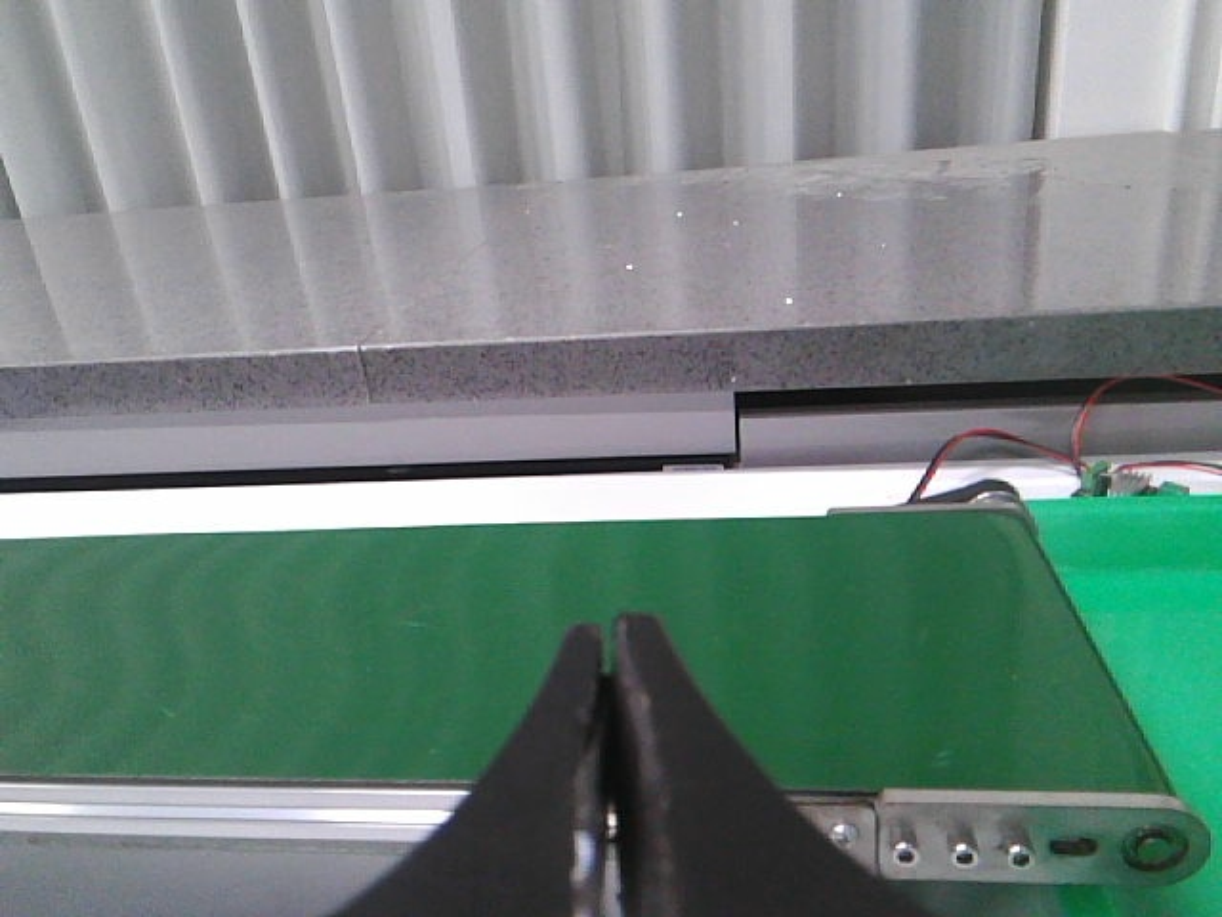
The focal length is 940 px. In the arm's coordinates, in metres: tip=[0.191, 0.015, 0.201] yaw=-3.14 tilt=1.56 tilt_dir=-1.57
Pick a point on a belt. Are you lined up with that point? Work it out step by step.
Belt: pixel (384, 652)
Spot straight below the gripper: below the picture
Error right in the picture ~ -0.097 m
Error up in the picture ~ 0.184 m
Picture right, in the arm's axes = (cos(yaw), sin(yaw)) = (cos(-3.14), sin(-3.14)) = (-1.000, -0.002)
Picture up, in the arm's axes = (-sin(yaw), cos(yaw)) = (0.002, -1.000)
Move = error right * picture right + error up * picture up = -0.097 * (-1.000, -0.002) + 0.184 * (0.002, -1.000) = (0.097, -0.184) m
New position = tip + move = (0.191, 0.015) + (0.097, -0.184) = (0.288, -0.169) m
Length of the move = sqrt(0.097**2 + (-0.184)**2) = 0.208 m
Lined up (within 0.02 m)? 0.208 >= 0.02, so no
